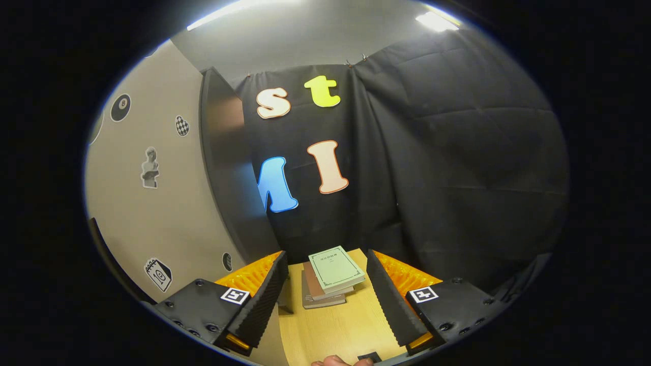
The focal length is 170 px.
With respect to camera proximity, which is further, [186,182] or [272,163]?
[272,163]

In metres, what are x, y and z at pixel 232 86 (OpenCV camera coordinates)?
(-0.573, -0.697, 0.691)

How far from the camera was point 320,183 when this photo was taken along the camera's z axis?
2.795 feet

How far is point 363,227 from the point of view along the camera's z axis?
872mm

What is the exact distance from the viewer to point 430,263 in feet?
2.07

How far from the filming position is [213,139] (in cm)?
29.3

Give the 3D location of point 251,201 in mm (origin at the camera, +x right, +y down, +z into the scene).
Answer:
(-253, 54, 509)

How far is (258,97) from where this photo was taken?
0.73m

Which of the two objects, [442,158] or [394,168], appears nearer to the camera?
[442,158]

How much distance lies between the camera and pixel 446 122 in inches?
18.82

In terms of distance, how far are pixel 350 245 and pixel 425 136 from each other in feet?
2.58

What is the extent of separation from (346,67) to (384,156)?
75.6 cm

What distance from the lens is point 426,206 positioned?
65.0 cm

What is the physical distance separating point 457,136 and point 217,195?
2.637 ft

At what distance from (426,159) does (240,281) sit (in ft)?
2.50

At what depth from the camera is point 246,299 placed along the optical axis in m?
0.06

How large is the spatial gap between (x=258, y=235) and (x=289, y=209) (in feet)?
1.19

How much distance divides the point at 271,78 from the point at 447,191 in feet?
3.80

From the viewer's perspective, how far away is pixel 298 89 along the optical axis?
0.79m

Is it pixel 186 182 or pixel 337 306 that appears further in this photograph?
pixel 337 306

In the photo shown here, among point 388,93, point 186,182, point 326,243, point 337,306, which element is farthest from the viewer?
point 326,243

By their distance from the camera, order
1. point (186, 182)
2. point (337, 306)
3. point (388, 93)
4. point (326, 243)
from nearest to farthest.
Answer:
point (186, 182) < point (337, 306) < point (388, 93) < point (326, 243)

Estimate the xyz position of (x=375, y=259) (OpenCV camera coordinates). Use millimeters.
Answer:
(41, 69, 120)
